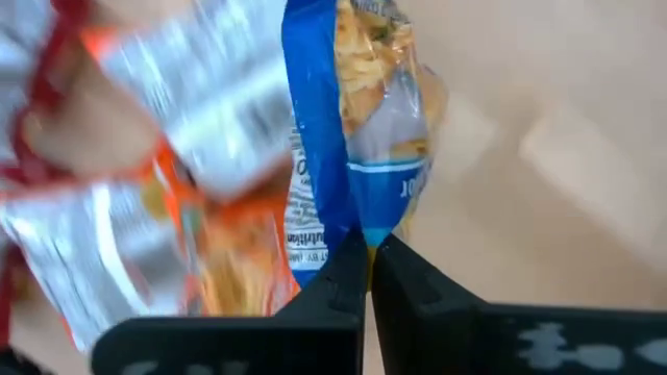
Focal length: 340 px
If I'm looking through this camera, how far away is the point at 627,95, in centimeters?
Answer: It's about 19.6 cm away.
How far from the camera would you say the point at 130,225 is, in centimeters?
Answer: Estimated at 17.1 cm.
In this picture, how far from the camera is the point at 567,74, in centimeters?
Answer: Its depth is about 19.6 cm.
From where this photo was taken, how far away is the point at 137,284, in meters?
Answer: That's 0.170 m.
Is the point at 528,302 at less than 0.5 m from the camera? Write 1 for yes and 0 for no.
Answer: 1
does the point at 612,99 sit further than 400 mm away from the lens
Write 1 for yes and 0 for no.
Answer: 0
